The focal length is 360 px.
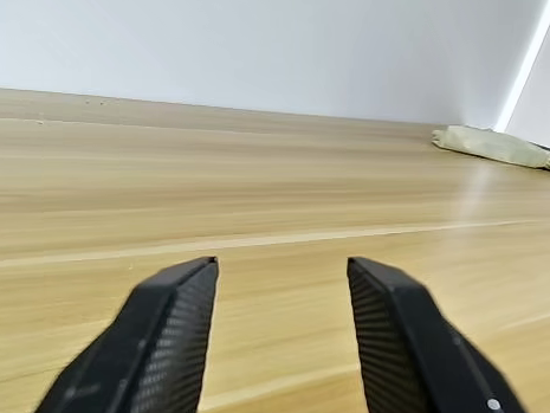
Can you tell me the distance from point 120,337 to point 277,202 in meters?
0.249

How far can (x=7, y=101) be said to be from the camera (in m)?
0.443

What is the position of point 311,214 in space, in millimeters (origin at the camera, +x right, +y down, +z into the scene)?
(30, 7, 294)

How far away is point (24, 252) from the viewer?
0.195 metres

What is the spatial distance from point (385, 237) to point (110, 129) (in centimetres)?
32.4

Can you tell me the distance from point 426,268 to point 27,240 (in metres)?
0.253

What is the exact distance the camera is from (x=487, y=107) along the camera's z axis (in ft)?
2.727

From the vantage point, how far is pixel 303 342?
0.163 meters

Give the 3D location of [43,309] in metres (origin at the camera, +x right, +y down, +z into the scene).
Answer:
(-0.105, 0.047, 0.161)

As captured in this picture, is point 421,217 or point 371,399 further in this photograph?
point 421,217

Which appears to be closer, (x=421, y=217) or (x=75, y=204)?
(x=75, y=204)

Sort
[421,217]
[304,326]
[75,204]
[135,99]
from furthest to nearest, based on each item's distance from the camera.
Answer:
[135,99]
[421,217]
[75,204]
[304,326]

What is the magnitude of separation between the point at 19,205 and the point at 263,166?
0.219 meters

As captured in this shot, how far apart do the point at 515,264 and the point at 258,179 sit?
227mm

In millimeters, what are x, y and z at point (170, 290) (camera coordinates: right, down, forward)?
(-21, 17, 71)

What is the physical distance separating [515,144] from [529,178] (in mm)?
100

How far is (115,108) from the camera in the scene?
503mm

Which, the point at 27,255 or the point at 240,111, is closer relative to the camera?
the point at 27,255

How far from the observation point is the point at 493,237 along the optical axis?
0.314 m

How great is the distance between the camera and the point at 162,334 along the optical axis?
0.205 feet

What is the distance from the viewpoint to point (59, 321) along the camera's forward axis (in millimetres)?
156

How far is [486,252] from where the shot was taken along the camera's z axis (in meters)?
0.285

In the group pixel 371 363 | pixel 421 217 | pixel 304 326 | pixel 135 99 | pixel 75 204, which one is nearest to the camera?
pixel 371 363
